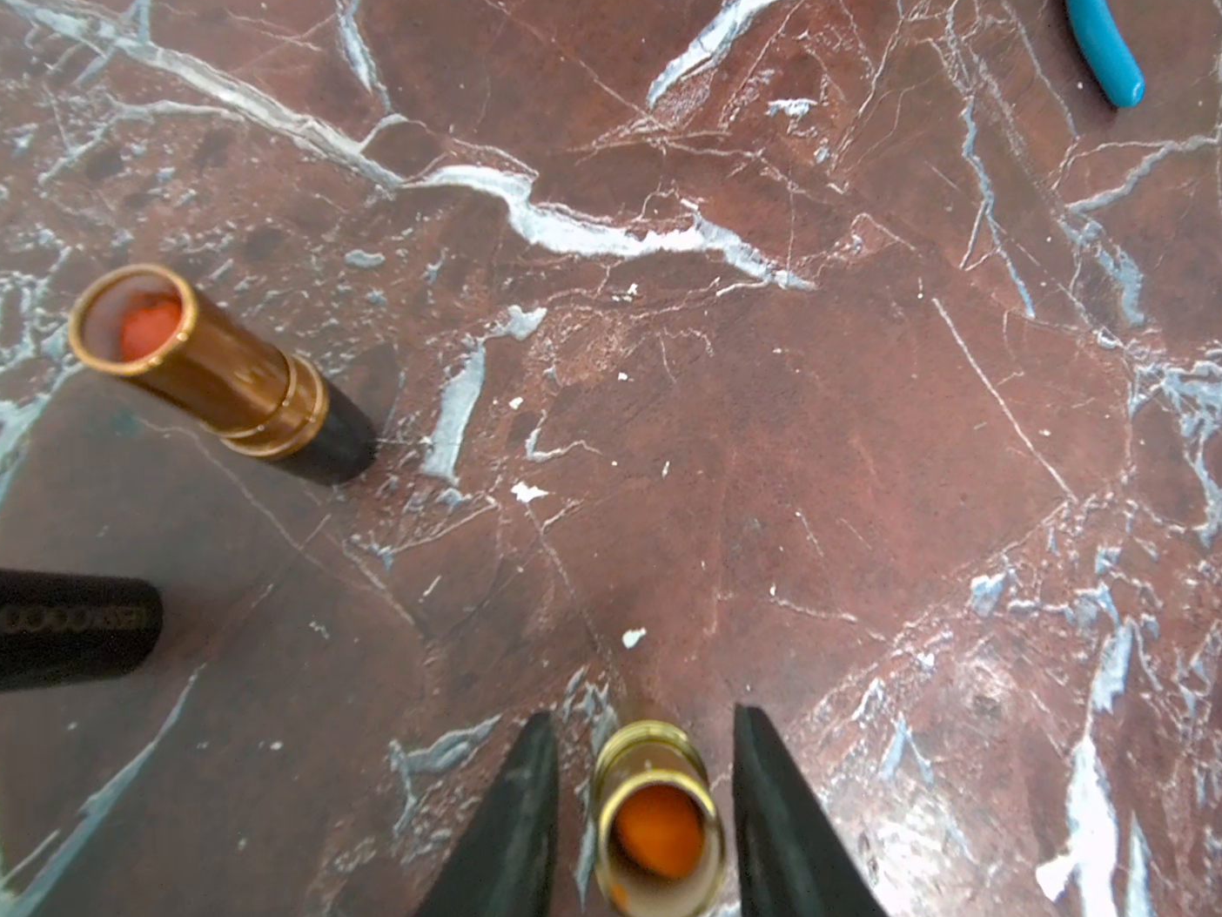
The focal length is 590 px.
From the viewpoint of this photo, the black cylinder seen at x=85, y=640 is 11 cm away.
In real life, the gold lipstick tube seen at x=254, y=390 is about 6 cm long.
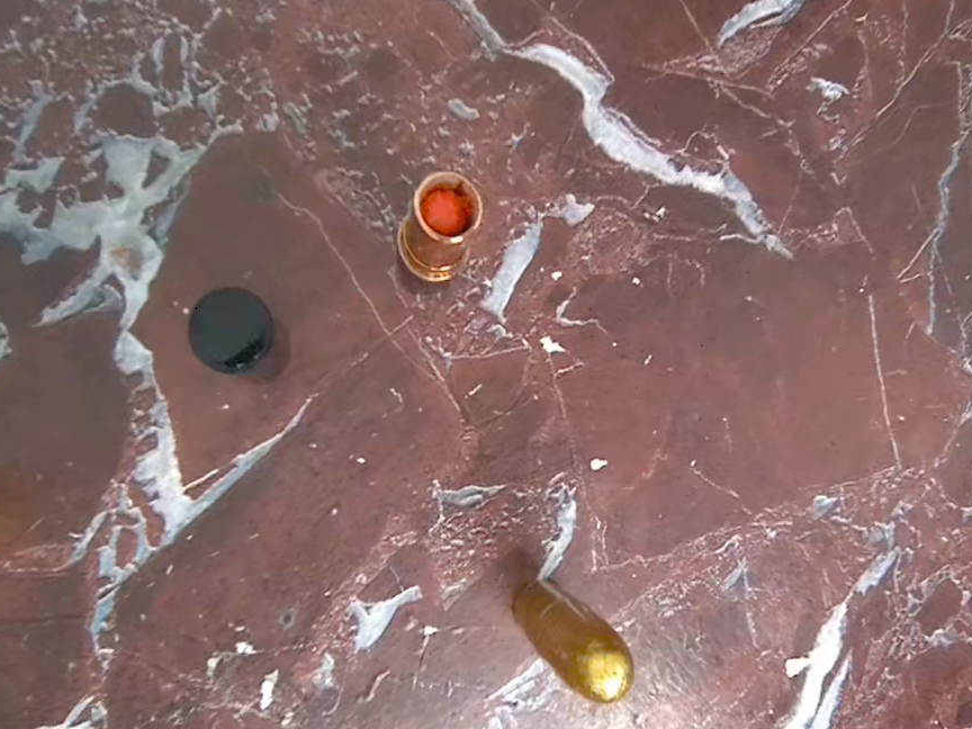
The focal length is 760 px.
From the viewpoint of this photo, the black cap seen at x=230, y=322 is 19 cm away.
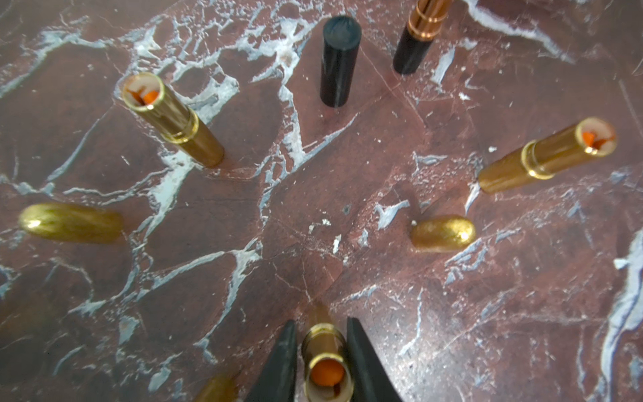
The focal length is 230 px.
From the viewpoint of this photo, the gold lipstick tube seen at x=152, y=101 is 9 cm away.
